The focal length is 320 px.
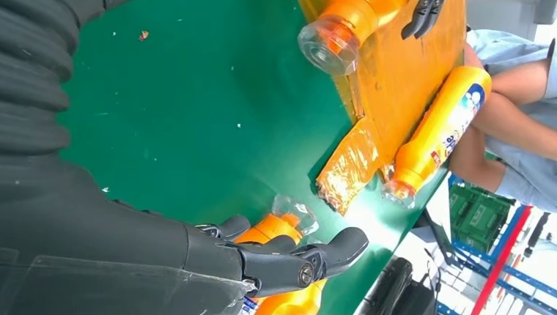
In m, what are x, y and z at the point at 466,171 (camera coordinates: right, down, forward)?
(0.473, 0.036, 0.778)

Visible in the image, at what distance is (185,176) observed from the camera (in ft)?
0.986

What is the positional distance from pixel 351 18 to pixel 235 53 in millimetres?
107

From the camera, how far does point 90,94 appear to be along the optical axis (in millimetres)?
228

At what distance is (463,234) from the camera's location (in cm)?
231.8

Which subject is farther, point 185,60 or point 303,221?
point 303,221

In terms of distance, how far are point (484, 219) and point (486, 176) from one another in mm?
1899

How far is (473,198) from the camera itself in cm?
240.4

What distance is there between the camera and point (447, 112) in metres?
0.550

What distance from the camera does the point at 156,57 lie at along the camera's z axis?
249 millimetres

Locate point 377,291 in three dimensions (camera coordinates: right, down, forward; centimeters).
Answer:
(23.7, 32.1, 73.9)

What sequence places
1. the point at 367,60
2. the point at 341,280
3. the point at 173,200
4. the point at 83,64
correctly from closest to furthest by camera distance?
1. the point at 83,64
2. the point at 173,200
3. the point at 367,60
4. the point at 341,280

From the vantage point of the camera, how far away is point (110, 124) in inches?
9.56

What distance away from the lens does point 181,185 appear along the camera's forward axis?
0.301 meters

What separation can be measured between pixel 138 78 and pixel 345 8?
0.586 feet

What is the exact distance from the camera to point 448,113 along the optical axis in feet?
1.801

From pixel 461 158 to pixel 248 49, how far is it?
68.5 centimetres

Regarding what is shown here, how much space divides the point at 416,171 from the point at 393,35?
230 mm

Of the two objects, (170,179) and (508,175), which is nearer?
(170,179)

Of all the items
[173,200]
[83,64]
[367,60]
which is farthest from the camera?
[367,60]

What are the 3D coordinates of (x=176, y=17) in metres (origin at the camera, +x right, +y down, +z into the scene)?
(-0.079, -0.109, 0.250)

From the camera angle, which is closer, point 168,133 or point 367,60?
point 168,133

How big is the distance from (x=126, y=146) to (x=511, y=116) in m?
0.682
